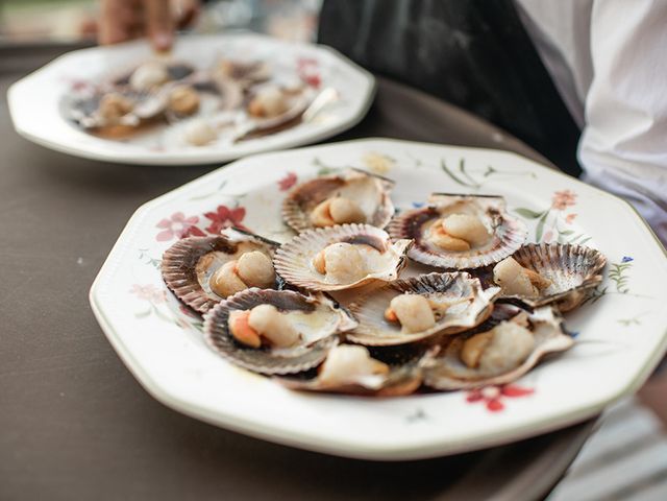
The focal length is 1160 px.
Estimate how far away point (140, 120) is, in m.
0.777
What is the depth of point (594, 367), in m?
0.519
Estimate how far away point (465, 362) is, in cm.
53.5
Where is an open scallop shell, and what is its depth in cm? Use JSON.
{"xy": [473, 378], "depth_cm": 52.6}
